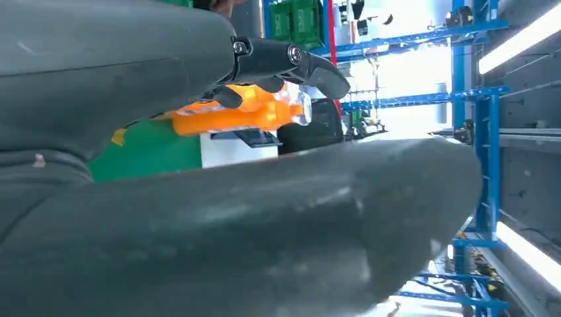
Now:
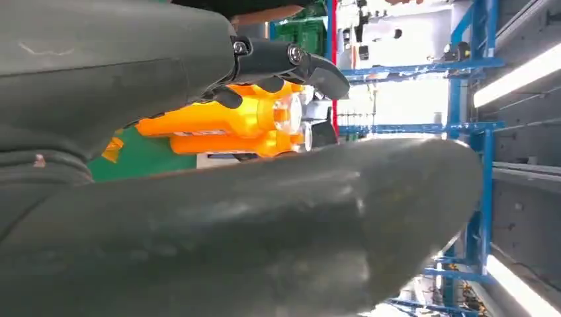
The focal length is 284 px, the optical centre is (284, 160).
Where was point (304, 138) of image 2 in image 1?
[304, 109]
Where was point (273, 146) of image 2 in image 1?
[274, 118]
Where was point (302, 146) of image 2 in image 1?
[302, 118]
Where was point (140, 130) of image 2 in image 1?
hidden
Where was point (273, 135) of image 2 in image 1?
[273, 107]
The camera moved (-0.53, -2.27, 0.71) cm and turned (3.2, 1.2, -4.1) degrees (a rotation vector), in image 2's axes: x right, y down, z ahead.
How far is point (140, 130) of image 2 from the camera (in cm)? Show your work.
In image 1: hidden, so can't triangulate
Depth by eye ≈ 52.9 cm
